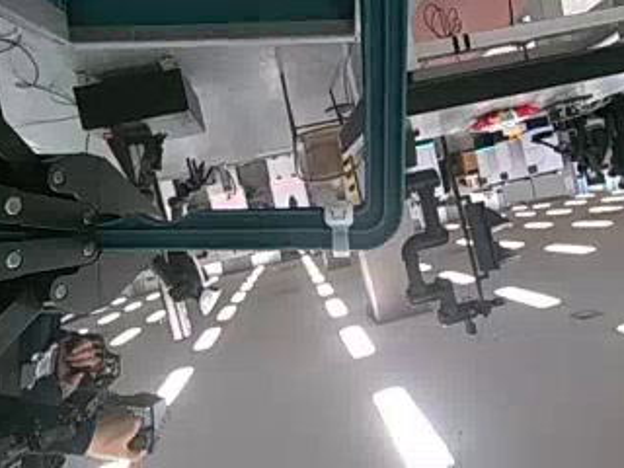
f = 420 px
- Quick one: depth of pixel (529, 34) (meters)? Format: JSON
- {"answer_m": 1.399}
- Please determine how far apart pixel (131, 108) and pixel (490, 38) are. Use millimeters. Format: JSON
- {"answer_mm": 1858}
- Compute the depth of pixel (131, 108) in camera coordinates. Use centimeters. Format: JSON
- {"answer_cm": 236.1}
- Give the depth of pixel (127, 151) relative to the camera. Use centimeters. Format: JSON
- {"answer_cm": 251.0}
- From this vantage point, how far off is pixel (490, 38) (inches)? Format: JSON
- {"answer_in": 54.2}
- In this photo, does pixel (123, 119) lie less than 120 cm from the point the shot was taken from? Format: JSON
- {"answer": false}
